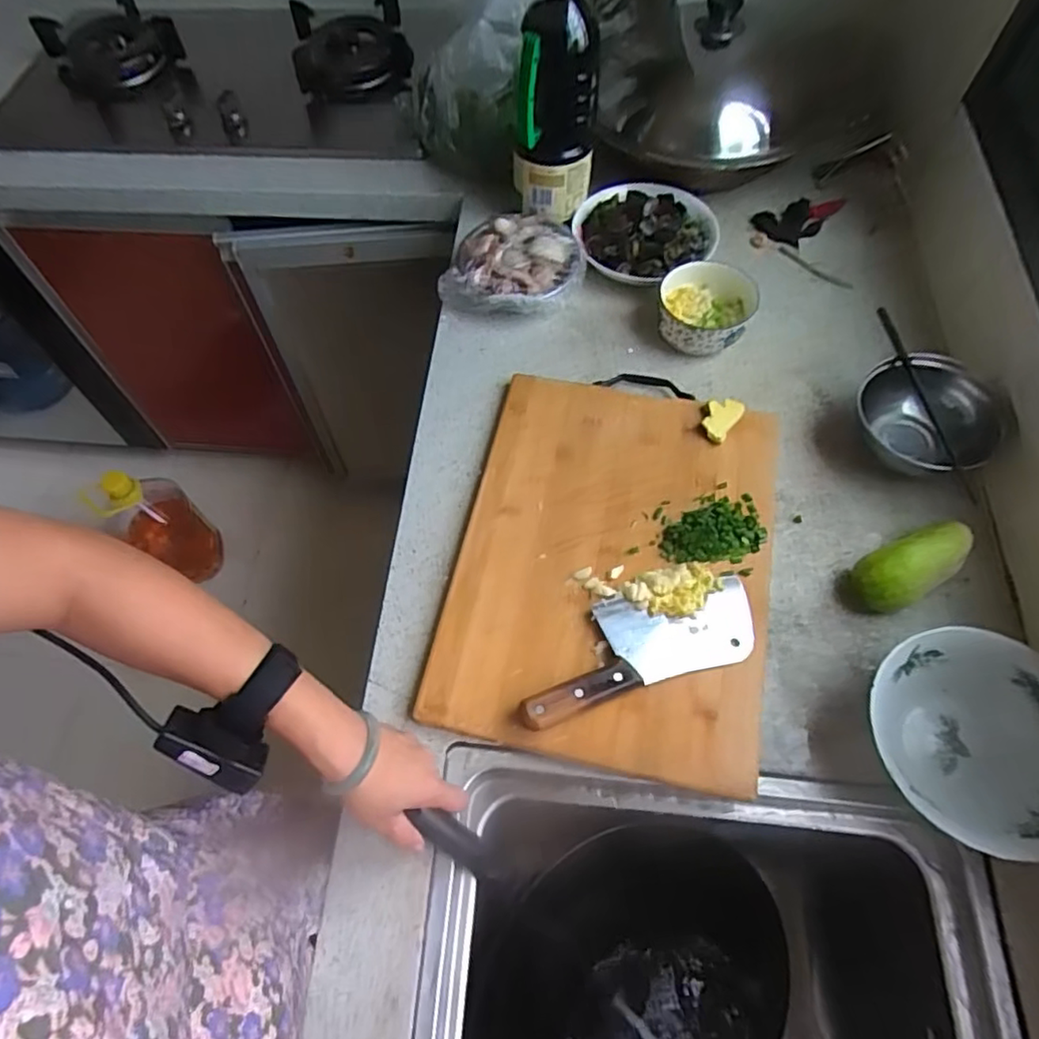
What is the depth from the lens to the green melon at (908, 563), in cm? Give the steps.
Opposite edges: (853, 602), (973, 532)
Physical size across the line of sight ≈ 12.7 cm
Size in pixels = √((973 - 853)² + (602 - 532)²) = 139 px
Focal length ≈ 620 px
Depth = focal length · physical size / size in pixels = 620 · 12.7 / 139 = 56.6 cm
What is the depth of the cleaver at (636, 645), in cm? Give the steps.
Opposite edges: (518, 710), (754, 630)
Physical size across the line of sight ≈ 21.7 cm
Size in pixels = √((754 - 518)² + (710 - 630)²) = 249 px
Depth = focal length · physical size / size in pixels = 620 · 21.7 / 249 = 54.0 cm
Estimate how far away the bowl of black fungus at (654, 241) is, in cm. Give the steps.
Opposite edges: (571, 231), (719, 231)
Physical size across the line of sight ≈ 18.4 cm
Size in pixels = 719 - 571 = 148 px
Depth = focal length · physical size / size in pixels = 620 · 18.4 / 148 = 77.1 cm
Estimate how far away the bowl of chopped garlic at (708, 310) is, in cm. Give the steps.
Opposite edges: (658, 308), (758, 308)
Physical size across the line of sight ≈ 11.5 cm
Size in pixels = 758 - 658 = 100 px
Depth = focal length · physical size / size in pixels = 620 · 11.5 / 100 = 71.3 cm
